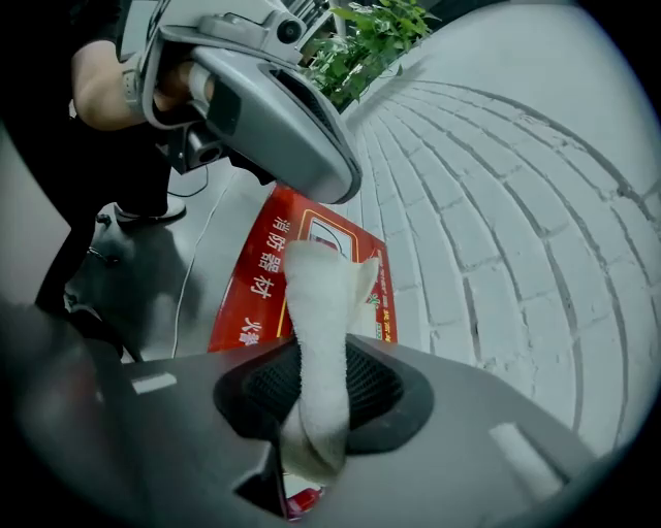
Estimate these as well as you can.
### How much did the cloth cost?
Can't tell from the photo.

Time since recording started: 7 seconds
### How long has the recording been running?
7 seconds

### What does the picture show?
A gripper holds a white cloth above a red box with Chinese writing, beside a white brick wall, with a person holding another grey device nearby.

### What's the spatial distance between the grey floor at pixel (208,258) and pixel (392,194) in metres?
approximately 0.723m

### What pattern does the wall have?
A brick pattern.

